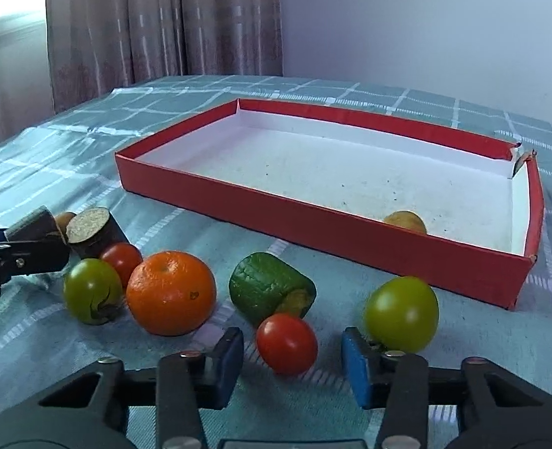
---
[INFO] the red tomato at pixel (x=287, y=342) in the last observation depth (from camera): 13.5 cm
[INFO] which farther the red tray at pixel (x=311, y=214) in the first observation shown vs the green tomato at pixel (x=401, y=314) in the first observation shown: the red tray
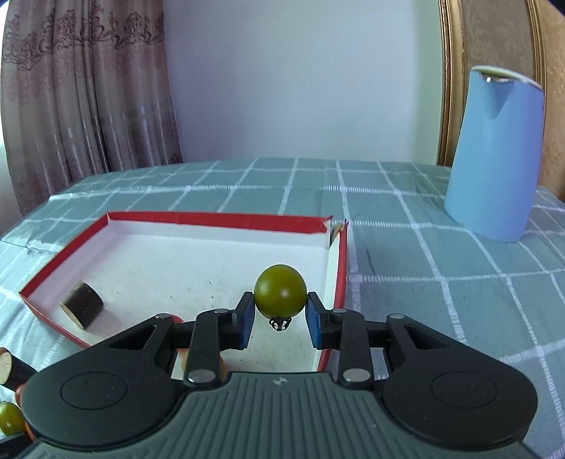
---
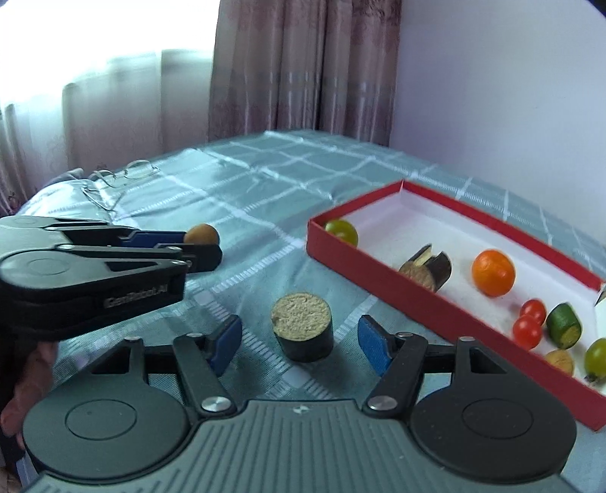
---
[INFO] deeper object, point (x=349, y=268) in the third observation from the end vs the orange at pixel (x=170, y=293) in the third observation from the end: point (x=349, y=268) in the third observation from the end
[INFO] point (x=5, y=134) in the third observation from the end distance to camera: 83.5 cm
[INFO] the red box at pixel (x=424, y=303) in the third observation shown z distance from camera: 17.7 cm
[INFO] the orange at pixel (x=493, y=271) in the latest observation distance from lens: 20.2 cm
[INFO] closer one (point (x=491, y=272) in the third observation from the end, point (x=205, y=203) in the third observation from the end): point (x=491, y=272) in the third observation from the end
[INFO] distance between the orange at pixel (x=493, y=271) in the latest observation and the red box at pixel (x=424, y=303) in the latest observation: 8.7 cm
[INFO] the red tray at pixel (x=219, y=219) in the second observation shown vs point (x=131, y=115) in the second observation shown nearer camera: the red tray at pixel (x=219, y=219) in the second observation shown
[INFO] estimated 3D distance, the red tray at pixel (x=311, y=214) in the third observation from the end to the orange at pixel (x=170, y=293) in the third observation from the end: 9.0 cm
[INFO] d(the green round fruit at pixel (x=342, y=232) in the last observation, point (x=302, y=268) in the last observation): 4.5 cm
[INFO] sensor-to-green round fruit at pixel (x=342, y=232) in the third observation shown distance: 23.3 cm
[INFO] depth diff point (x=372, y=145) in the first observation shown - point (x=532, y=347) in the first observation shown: 21.1 cm
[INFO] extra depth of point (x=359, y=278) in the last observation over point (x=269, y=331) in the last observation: 3.5 cm
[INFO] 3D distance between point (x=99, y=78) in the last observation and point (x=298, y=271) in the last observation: 93.9 cm
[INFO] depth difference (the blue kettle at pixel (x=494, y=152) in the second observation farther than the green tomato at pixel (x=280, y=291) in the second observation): 11.9 cm
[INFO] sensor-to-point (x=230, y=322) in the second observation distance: 9.2 cm
